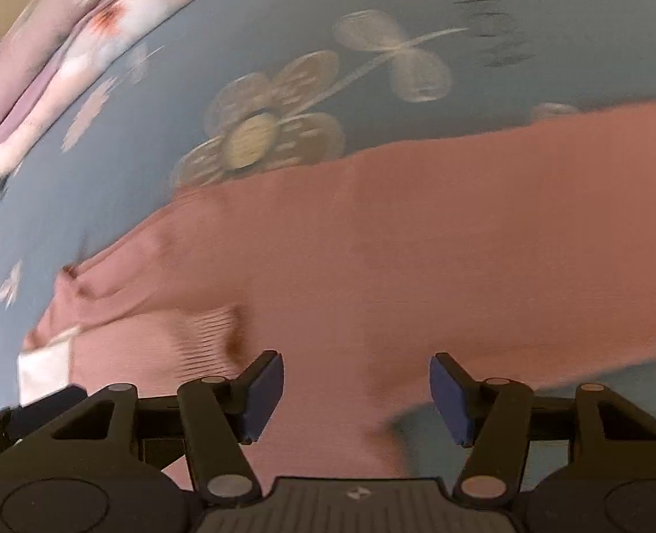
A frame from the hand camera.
### Seen from the camera, which is farther off, pixel (x=59, y=28) or pixel (x=368, y=408)?
pixel (x=59, y=28)

### Seen from the camera, which is farther off, pixel (x=90, y=327) or pixel (x=349, y=475)?
pixel (x=90, y=327)

### Seen from the camera, which is farther off, pixel (x=160, y=284) or pixel (x=653, y=69)?
pixel (x=160, y=284)

### Can you tell how far pixel (x=408, y=71) is from the camera, in centimetres? A rough figure will do. Number only.
27

